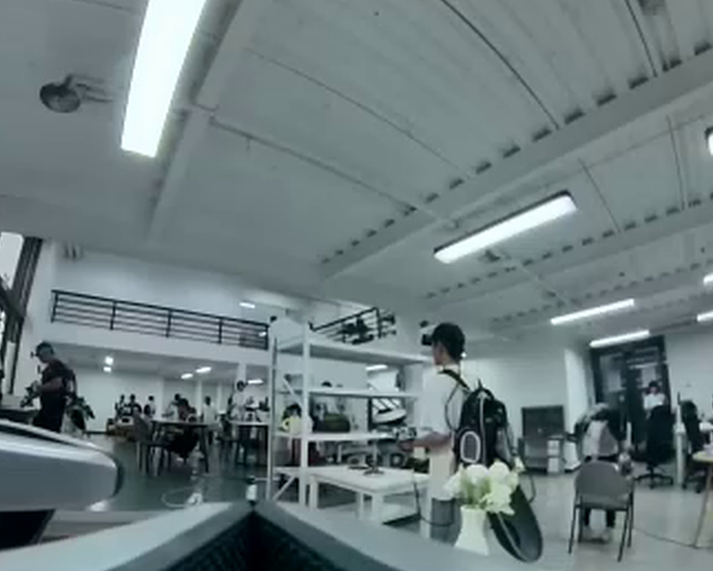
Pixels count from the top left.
### If you measured from the camera, would pixel (543, 315) or pixel (240, 485) be closer?
Pixel (240, 485)

### Along the viewing direction, how far away is pixel (415, 547)?
0.07 meters

### Pixel (295, 187) is further than pixel (255, 102) by how much?
0.77 meters

### depth check: pixel (311, 102) vs pixel (536, 379), which is farther
Pixel (536, 379)

### Find the real distance, not the image one, between pixel (543, 315) and pixel (295, 187).
4.74 meters

### How far is pixel (311, 102) located from pixel (255, 102)?
0.33 meters

